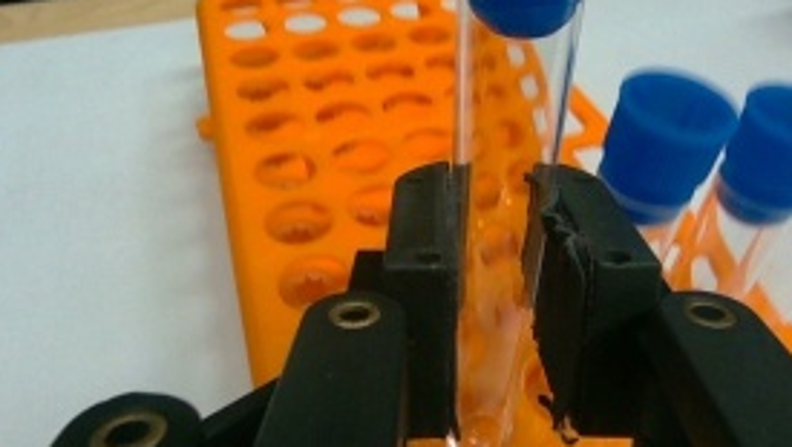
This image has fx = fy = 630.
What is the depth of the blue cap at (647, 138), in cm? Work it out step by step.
Actual span: about 1.5 cm
Edge pixels: (612, 118), (706, 173)
Apparent span = sqrt((706 - 612)^2 + (173 - 118)^2) = 109 px
Distance = focal length * actual span / apparent span = 630 * 1.5 / 109 = 8.7 cm
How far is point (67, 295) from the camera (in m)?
0.21
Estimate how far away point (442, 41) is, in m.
0.25
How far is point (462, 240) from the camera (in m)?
0.08
